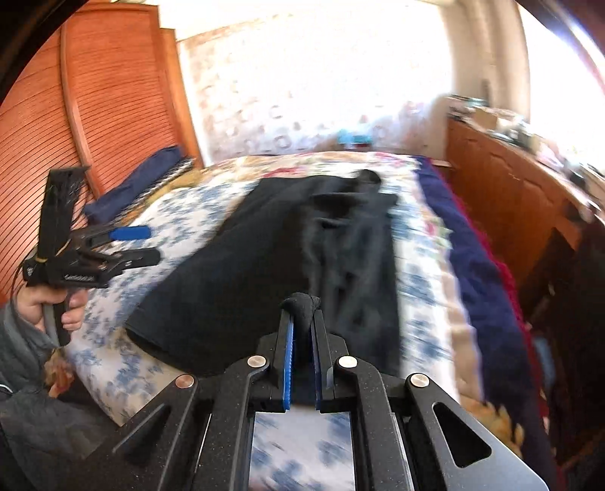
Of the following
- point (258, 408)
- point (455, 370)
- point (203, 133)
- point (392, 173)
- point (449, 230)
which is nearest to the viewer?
point (258, 408)

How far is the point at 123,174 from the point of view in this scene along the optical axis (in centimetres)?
86.6

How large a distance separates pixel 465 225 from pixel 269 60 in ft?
6.393

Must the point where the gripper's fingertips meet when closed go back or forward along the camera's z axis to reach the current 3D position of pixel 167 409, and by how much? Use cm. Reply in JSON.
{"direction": "back", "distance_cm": 8.0}

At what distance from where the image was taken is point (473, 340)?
36.5cm

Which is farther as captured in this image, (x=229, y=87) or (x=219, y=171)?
(x=229, y=87)

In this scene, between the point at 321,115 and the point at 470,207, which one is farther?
the point at 321,115

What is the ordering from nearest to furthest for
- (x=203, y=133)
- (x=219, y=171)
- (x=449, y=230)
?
(x=449, y=230), (x=219, y=171), (x=203, y=133)

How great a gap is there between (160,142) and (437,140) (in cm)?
216.0

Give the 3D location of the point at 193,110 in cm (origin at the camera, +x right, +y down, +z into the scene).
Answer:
(-107.6, -148.9, 181.6)

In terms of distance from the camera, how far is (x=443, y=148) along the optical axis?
167.4 centimetres

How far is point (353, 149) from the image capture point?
67.56 inches

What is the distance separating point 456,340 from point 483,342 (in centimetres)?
7.1

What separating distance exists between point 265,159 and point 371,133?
1061 mm

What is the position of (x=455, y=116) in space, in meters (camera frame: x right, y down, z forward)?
(1.255, -1.175, 1.351)

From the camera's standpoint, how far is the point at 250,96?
169.1 cm

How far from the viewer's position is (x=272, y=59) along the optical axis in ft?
4.714

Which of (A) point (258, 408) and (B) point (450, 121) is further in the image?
(B) point (450, 121)

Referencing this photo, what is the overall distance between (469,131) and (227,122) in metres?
2.069

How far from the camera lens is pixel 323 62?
4.665 feet

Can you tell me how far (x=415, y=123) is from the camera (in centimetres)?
160.7

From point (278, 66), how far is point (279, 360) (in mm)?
2192

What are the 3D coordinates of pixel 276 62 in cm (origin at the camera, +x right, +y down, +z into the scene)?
(-21.5, -167.1, 145.7)

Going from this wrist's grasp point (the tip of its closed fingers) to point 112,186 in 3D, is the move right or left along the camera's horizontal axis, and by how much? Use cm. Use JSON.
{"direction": "left", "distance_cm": 90.0}

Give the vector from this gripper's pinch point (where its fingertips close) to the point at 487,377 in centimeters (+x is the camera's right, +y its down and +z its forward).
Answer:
(35.4, 18.6, 17.4)

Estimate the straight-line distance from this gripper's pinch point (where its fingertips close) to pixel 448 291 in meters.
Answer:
0.479

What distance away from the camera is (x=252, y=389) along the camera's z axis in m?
0.063
